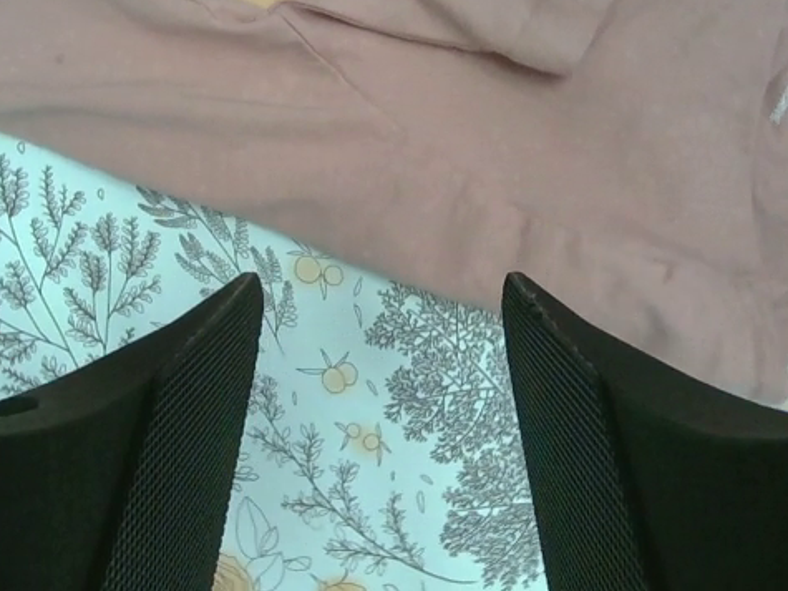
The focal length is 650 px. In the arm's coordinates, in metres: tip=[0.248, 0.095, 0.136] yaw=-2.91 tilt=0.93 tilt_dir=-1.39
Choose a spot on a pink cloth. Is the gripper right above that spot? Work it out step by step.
Pink cloth: pixel (543, 39)
Going straight down, the gripper lands at: (365, 266)
Gap right in the image ≈ 0.071 m
Gap up in the image ≈ 0.093 m
Image right, in the arm's axes = (cos(yaw), sin(yaw)) = (cos(-2.91), sin(-2.91)) = (-0.973, -0.230)
Image up, in the arm's axes = (-sin(yaw), cos(yaw)) = (0.230, -0.973)
Move = gap right × image right + gap up × image up = 0.071 × (-0.973, -0.230) + 0.093 × (0.230, -0.973) = (-0.048, -0.107) m
Target = tip + move = (0.248, 0.095) + (-0.048, -0.107) = (0.200, -0.012) m
Length of the move = √((-0.048)² + (-0.107)²) = 0.117 m
Lined up (within 0.02 m)? 0.117 ≥ 0.02, so no
